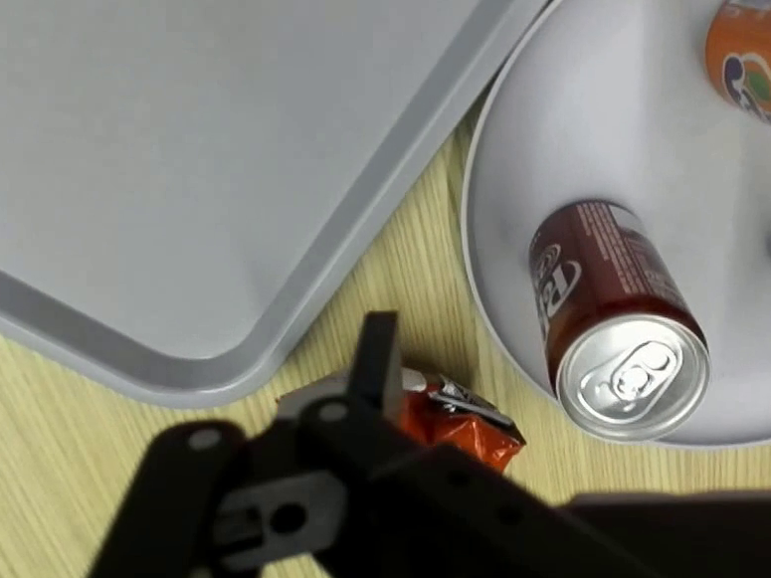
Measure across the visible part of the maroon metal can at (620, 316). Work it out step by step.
True size ≈ 5.4 cm
Edges: (545, 358), (675, 286)
Size in the image = √((675 − 545)² + (358 − 286)²) = 149 px
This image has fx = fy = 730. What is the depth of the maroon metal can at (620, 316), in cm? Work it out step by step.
Distance = focal length × true size ÷ size in the image = 730 × 5.4 ÷ 149 = 26.5 cm
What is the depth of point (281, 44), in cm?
30.1
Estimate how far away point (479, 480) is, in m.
0.089
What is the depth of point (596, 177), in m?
0.330
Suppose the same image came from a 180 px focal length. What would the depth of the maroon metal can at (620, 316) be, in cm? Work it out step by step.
Distance = focal length × true size ÷ size in the image = 180 × 5.4 ÷ 149 = 6.5 cm
